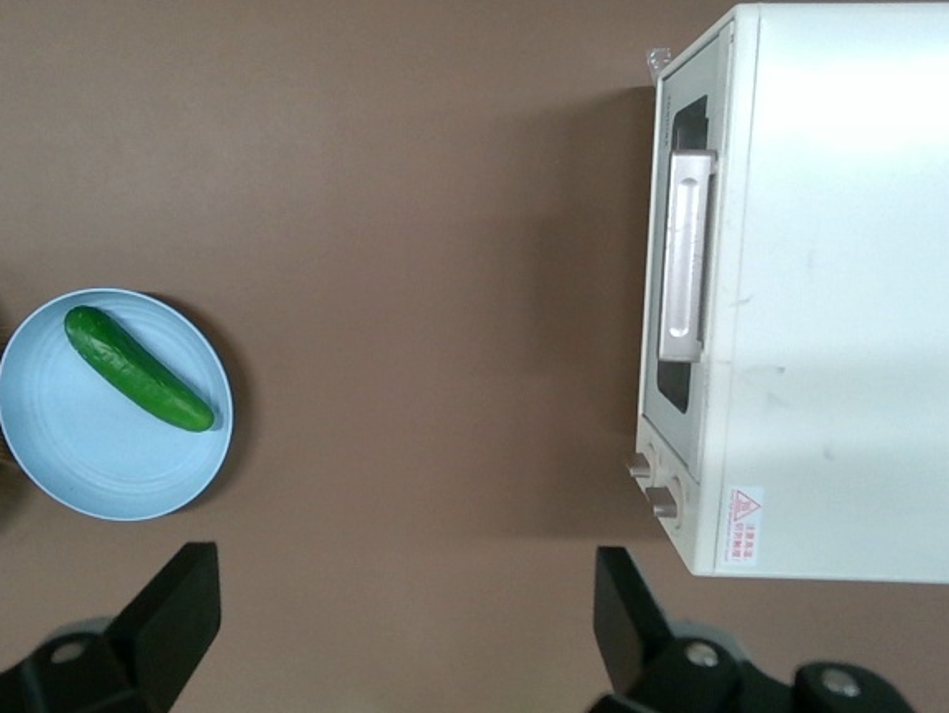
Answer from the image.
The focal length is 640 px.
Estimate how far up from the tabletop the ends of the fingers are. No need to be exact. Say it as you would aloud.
eighteen inches
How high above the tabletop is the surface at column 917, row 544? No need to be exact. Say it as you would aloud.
eight inches
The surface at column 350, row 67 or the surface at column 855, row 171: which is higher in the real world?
the surface at column 855, row 171
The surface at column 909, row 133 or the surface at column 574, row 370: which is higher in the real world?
the surface at column 909, row 133
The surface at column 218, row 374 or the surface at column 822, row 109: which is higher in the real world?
the surface at column 822, row 109
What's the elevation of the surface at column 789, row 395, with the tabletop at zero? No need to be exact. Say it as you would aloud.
eight inches
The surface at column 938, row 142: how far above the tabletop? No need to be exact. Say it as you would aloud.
eight inches
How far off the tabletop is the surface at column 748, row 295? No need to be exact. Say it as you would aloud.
eight inches
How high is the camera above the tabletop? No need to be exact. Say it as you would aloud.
twenty-four inches
